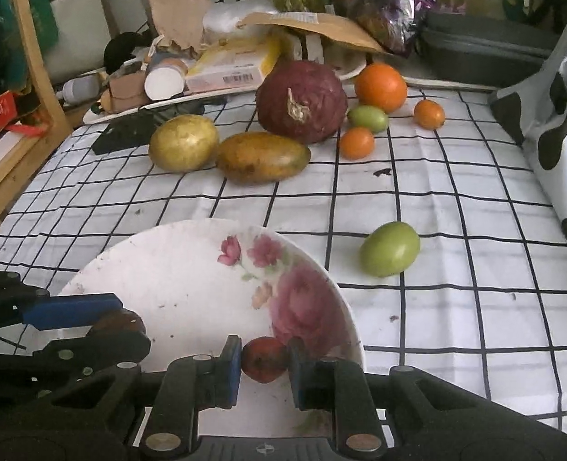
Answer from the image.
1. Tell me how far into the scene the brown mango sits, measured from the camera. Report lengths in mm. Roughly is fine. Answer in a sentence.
It's 253 millimeters away.
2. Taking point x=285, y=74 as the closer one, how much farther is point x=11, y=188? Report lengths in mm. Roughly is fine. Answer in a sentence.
My estimate is 345 millimeters.
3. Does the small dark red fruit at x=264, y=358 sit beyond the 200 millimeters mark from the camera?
no
